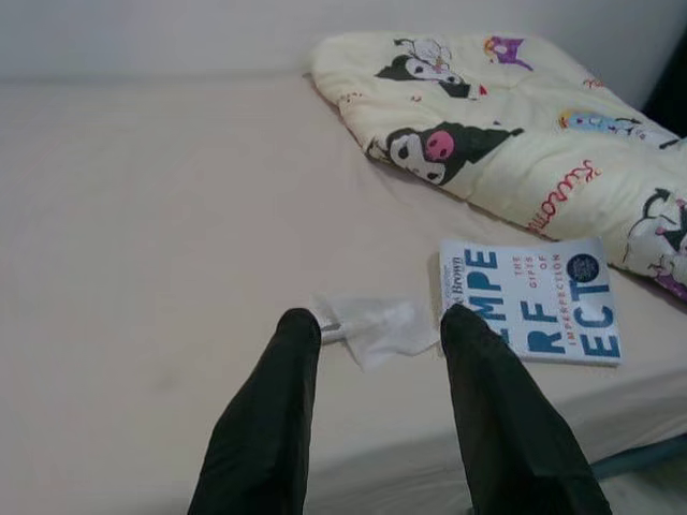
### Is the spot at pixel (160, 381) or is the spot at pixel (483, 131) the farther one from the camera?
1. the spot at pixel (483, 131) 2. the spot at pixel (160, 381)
1

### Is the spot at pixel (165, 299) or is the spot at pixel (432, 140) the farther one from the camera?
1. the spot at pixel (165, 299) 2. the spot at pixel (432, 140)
2

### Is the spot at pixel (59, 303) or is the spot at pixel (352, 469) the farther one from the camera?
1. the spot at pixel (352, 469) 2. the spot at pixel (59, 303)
2

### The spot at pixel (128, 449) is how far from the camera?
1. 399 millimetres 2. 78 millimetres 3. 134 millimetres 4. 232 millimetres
1

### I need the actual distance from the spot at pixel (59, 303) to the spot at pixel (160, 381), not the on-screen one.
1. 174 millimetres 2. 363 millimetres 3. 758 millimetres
1

